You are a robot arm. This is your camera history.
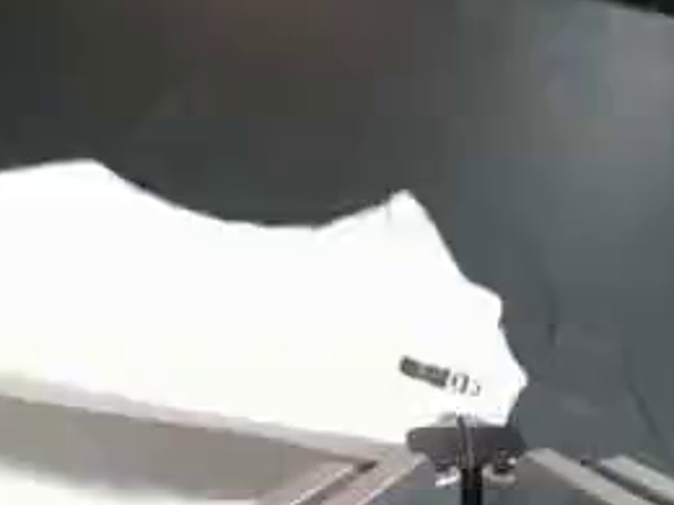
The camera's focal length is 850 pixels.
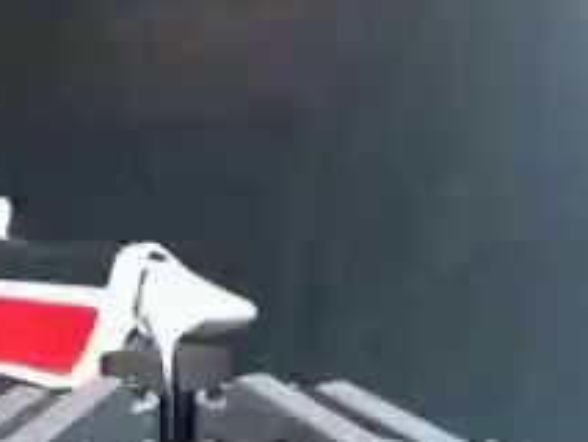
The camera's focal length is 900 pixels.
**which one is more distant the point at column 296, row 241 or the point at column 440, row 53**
the point at column 440, row 53

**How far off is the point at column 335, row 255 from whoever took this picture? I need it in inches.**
around 11.1 inches

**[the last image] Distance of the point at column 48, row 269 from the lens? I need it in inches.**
around 12.1 inches

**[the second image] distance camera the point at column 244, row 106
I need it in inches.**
around 13.7 inches

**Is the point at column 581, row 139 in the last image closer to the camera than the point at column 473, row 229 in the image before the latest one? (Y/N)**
Y

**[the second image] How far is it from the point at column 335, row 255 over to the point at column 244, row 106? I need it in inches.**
around 3.6 inches

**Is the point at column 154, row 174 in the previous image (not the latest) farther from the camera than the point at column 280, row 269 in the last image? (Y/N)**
Y

